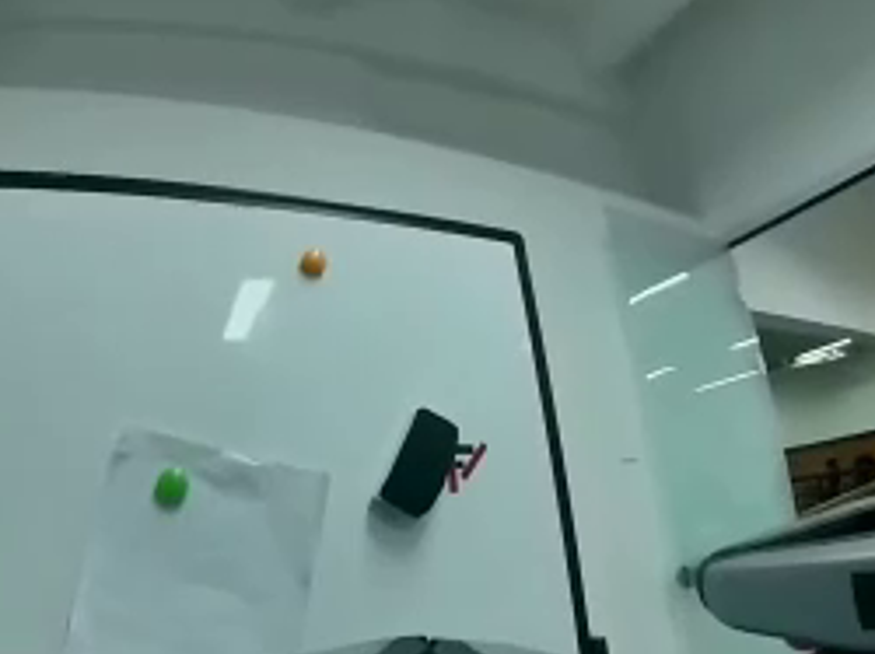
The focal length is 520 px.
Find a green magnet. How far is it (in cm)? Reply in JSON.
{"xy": [173, 491], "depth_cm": 45.9}
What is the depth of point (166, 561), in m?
0.444
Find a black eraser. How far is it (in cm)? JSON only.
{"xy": [425, 463], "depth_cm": 55.8}
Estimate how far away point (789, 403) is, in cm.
247.4
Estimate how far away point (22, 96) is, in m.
1.136
